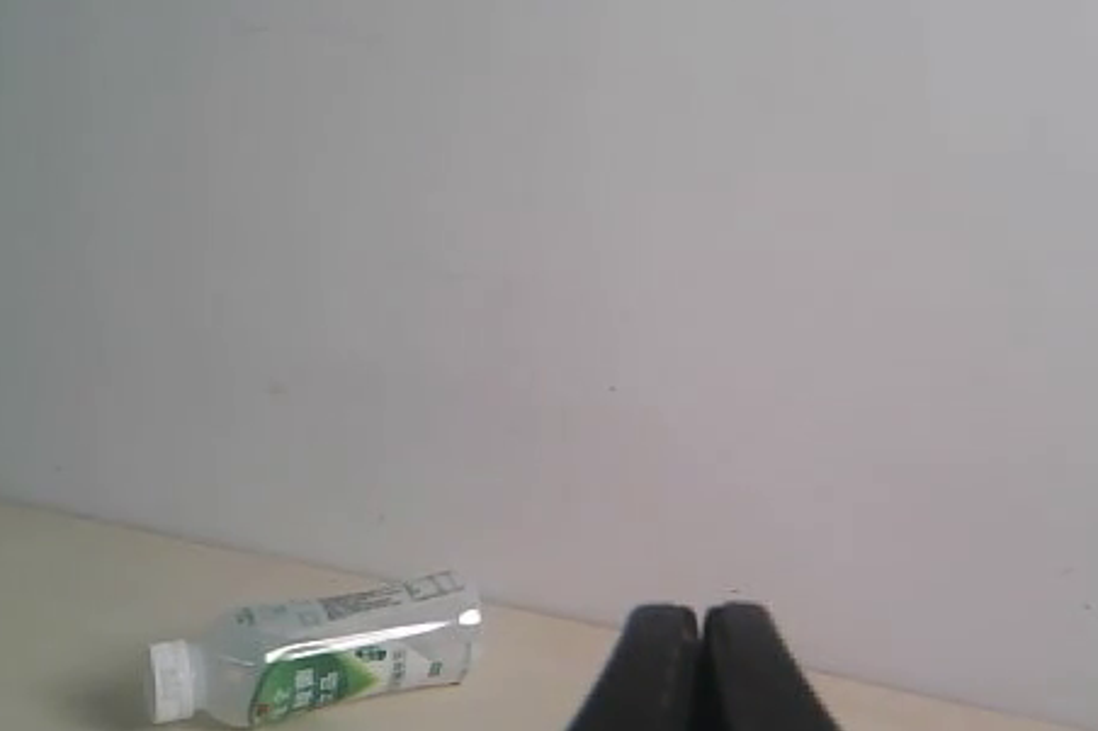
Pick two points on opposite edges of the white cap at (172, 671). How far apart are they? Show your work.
Actual span ≈ 3.9 cm
Opposite edges: (172, 642), (172, 720)
Apparent span = 720 - 642 = 78 px
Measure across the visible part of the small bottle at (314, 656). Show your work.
Actual span ≈ 5.7 cm
Opposite edges: (302, 602), (325, 706)
Apparent span = √((325 - 302)² + (706 - 602)²) = 107 px
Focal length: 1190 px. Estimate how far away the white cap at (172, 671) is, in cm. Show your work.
Depth = focal length · actual span / apparent span = 1190 · 3.9 / 78 = 59.5 cm
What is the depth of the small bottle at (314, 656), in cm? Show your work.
Depth = focal length · actual span / apparent span = 1190 · 5.7 / 107 = 63.4 cm
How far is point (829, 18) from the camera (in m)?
0.651
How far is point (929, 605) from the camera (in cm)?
72.9
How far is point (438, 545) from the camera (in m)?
0.801
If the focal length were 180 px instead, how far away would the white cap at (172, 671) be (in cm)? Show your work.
Depth = focal length · actual span / apparent span = 180 · 3.9 / 78 = 9.0 cm
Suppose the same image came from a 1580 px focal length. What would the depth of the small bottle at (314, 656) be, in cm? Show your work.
Depth = focal length · actual span / apparent span = 1580 · 5.7 / 107 = 84.2 cm
